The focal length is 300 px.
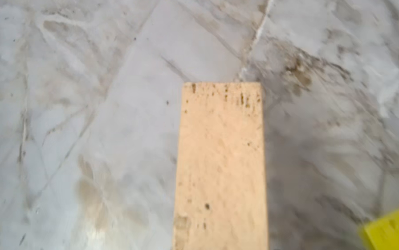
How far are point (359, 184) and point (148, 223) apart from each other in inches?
4.75

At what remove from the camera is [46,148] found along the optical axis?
199mm

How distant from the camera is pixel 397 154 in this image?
0.548 feet

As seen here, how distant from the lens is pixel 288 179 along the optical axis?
0.17 m

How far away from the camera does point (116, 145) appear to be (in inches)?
7.61

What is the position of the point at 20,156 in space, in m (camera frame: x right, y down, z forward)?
(-0.112, 0.017, 0.200)

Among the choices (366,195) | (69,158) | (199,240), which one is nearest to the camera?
(199,240)

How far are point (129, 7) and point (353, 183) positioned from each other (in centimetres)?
18.9

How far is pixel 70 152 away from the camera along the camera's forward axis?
196 mm

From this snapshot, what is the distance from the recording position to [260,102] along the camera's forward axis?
0.10m

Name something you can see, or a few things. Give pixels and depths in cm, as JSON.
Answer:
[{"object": "pale bare-wood plank", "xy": [218, 166], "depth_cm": 9.7}]

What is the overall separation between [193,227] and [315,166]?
10.6cm

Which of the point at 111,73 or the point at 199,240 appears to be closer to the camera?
the point at 199,240

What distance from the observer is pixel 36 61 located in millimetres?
221

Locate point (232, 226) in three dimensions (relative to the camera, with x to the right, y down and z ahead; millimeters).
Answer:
(10, 28, 91)

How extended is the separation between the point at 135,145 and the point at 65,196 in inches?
1.90

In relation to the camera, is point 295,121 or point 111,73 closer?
point 295,121

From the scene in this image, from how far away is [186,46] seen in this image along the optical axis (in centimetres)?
20.8
